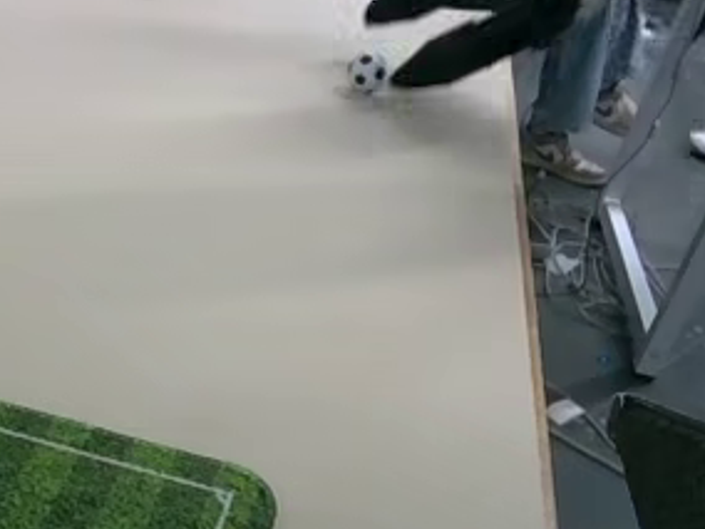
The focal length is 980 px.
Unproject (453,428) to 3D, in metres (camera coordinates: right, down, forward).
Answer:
(0.031, 0.051, 0.309)

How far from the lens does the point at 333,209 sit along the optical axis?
0.434 metres

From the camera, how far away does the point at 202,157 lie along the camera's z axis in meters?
0.454

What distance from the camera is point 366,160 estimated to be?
0.488 meters

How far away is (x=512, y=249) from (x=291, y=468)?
0.194 metres

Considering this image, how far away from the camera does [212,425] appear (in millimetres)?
282

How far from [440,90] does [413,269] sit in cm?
23.0

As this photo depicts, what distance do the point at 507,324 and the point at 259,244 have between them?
100 mm

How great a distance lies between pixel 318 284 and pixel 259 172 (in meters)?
0.098

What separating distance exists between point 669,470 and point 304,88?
48.5 cm

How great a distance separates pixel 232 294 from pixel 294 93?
0.228 m

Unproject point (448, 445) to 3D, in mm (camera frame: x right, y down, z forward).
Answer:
(28, 55, 301)

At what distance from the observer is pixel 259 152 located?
18.60 inches

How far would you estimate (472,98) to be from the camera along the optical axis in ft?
1.965

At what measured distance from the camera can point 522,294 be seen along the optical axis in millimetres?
404

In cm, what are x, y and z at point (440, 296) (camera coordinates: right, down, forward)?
(3.3, 1.3, 38.6)

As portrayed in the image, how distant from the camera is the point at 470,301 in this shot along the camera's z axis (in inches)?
15.23

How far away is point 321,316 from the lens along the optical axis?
352mm
